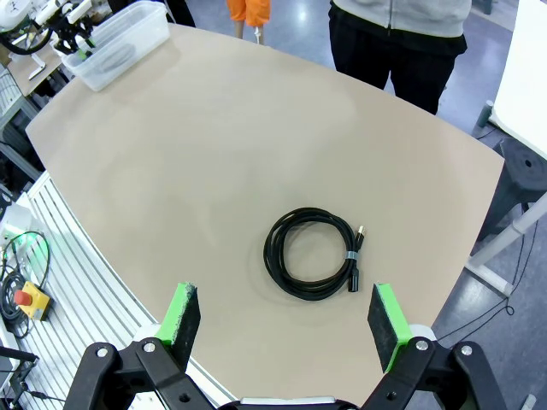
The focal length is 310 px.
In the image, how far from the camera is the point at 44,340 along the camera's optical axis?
595 mm

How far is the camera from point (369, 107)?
0.563m

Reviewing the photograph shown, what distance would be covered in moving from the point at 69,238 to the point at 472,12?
3.595 m

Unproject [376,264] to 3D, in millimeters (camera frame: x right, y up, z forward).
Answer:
(148, -74, 431)

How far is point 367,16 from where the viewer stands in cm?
65.0

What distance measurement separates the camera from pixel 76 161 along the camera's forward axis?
2.074 ft

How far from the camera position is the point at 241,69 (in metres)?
0.672

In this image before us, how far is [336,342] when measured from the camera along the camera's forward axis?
15.40 inches

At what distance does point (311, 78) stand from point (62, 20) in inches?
25.12

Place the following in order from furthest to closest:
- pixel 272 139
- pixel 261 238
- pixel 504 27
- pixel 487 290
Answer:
pixel 504 27 > pixel 487 290 > pixel 272 139 > pixel 261 238

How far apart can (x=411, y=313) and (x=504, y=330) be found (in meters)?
1.117

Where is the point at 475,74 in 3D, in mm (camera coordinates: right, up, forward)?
(1454, 1007, 1746)

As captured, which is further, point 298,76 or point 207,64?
point 207,64

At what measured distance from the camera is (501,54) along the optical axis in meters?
1.832

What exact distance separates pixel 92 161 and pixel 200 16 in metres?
2.695

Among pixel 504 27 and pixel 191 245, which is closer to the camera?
pixel 191 245

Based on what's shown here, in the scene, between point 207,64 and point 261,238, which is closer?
point 261,238

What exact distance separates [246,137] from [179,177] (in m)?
0.148

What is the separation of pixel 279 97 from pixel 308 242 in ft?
1.049

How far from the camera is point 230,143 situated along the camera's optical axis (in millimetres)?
571

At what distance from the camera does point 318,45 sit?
2075mm

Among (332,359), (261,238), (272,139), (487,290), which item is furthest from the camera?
(487,290)

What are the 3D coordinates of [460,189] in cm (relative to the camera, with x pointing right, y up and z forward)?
(31.5, 4.1, 46.0)
